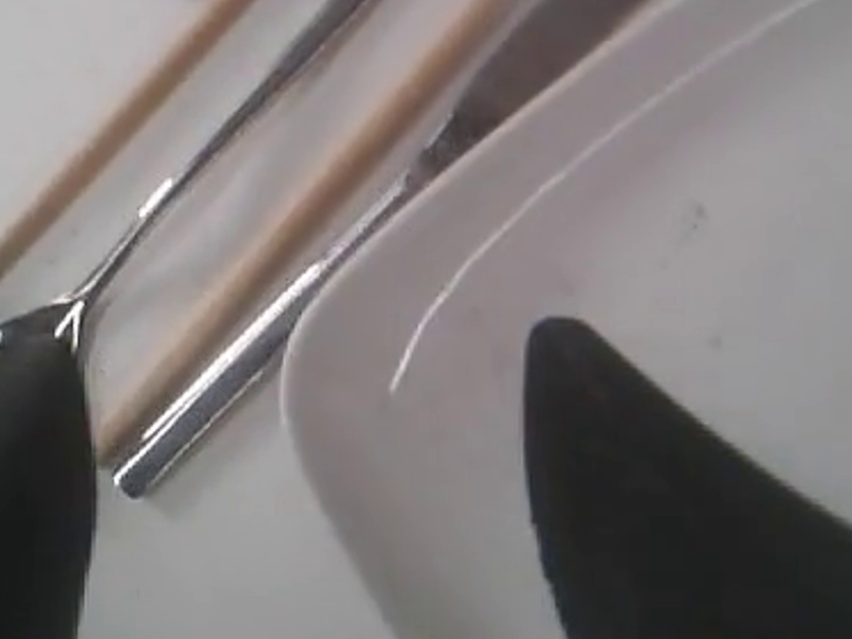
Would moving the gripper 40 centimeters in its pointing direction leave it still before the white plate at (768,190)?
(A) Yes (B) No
(B)

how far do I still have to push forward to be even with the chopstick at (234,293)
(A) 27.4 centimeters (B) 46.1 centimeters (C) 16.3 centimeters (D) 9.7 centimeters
(C)

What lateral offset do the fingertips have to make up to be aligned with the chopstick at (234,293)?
Left 1.2 centimeters

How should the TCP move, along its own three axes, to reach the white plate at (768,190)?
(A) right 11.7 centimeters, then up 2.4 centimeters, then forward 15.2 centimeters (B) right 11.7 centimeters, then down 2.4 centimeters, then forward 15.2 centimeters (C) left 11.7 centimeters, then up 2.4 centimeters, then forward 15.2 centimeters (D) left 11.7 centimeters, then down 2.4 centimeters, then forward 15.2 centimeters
(B)

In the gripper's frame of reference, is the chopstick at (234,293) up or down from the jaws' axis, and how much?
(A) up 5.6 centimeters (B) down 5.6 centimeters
(B)

